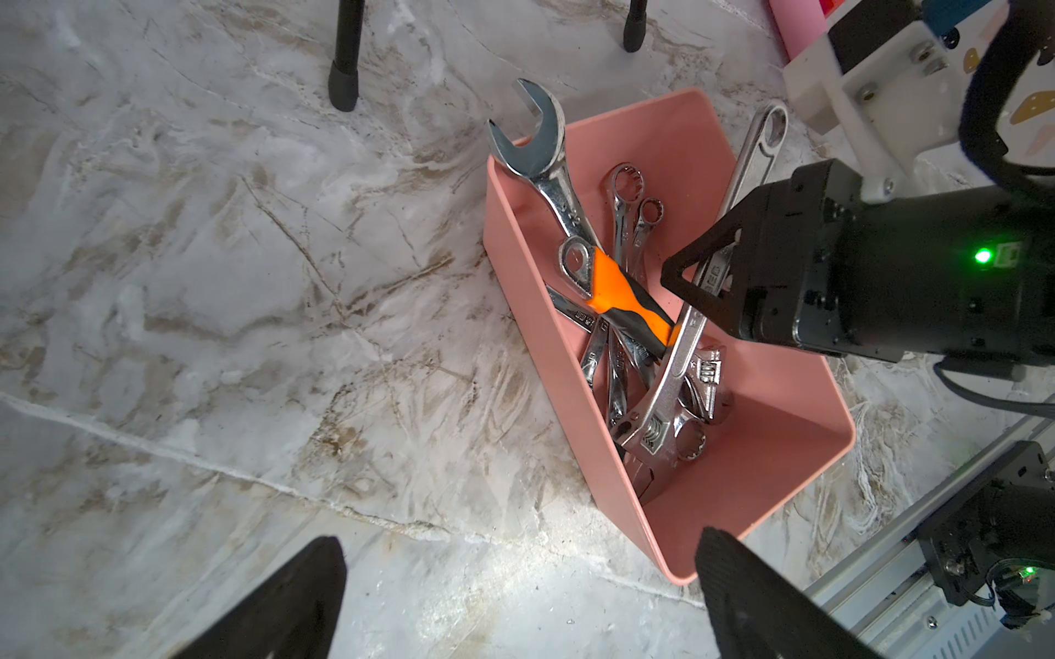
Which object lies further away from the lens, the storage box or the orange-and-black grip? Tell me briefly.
The storage box, it's more distant.
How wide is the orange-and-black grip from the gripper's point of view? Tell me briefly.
Maybe 2.6 centimetres.
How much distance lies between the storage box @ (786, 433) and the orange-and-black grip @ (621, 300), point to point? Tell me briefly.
Looks like 15.0 centimetres.
